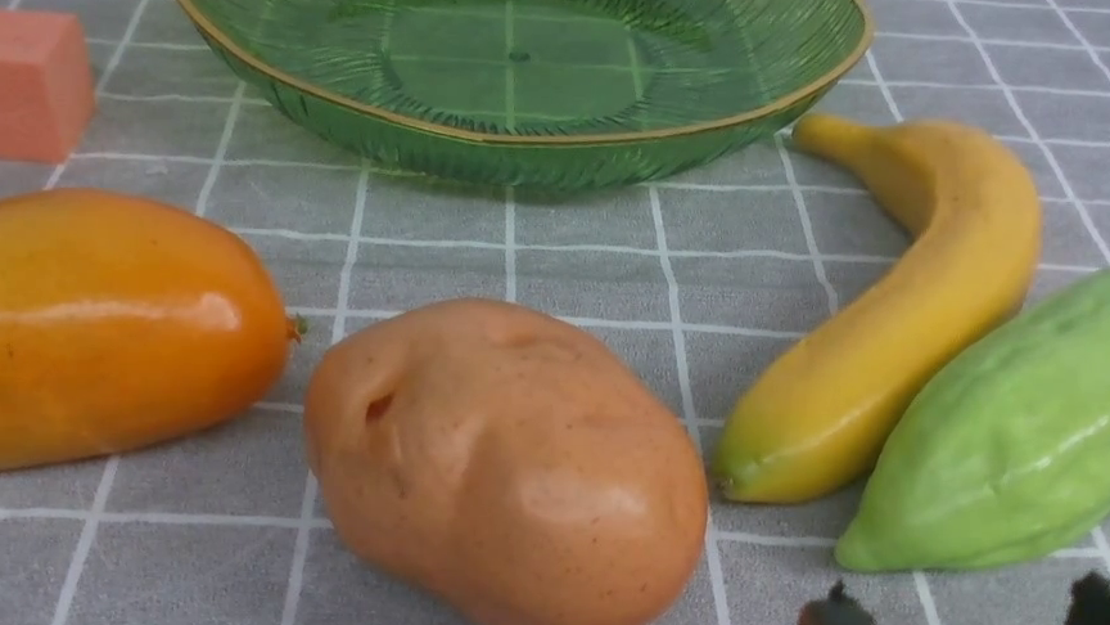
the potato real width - 8.9 cm
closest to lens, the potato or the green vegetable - The potato
